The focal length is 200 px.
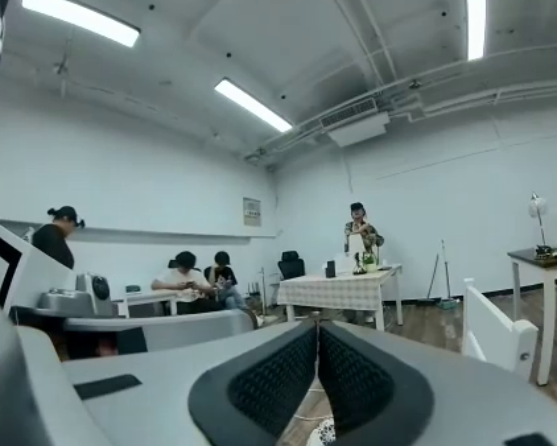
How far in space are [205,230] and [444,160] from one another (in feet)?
12.923

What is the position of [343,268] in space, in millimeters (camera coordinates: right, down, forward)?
(659, 474, 1935)

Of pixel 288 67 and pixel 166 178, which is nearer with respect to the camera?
pixel 288 67

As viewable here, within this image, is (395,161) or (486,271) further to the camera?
(395,161)

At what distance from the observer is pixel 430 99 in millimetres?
2284

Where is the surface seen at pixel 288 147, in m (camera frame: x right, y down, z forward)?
(0.154, -1.408, 3.570)

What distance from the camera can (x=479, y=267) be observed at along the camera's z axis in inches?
74.34

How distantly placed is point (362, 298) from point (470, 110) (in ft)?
11.274

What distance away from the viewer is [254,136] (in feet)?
12.232

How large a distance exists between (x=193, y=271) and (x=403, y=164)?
3.526 meters

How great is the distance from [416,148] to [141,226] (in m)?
4.240

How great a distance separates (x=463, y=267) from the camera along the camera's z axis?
2.048m

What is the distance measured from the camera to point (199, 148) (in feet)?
10.871

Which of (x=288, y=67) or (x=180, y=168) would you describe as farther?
(x=180, y=168)

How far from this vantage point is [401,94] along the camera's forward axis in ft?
7.521

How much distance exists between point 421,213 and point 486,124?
1.827 meters

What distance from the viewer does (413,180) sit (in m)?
2.641

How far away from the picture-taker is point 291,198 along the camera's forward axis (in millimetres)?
4251

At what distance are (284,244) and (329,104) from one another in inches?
113.50

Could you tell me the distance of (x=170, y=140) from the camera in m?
2.940

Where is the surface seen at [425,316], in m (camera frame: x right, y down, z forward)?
(1.808, 1.211, 1.950)
